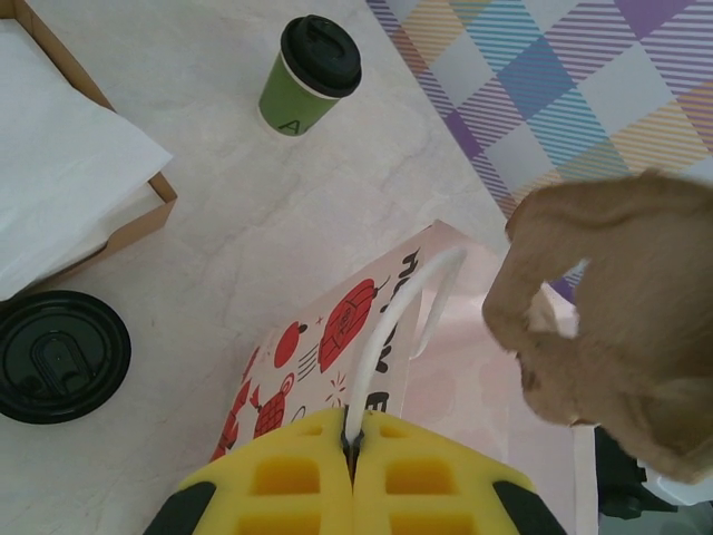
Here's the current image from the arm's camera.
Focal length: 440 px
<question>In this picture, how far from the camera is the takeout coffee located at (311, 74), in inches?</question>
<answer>16.3 in.</answer>
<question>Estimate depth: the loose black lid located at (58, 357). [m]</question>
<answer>0.311 m.</answer>
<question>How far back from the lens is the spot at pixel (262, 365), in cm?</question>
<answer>35.0 cm.</answer>
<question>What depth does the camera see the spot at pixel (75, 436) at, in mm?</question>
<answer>318 mm.</answer>
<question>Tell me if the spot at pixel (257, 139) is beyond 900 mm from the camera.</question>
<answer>No.</answer>
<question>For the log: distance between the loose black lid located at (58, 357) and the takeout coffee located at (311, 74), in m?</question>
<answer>0.320 m.</answer>
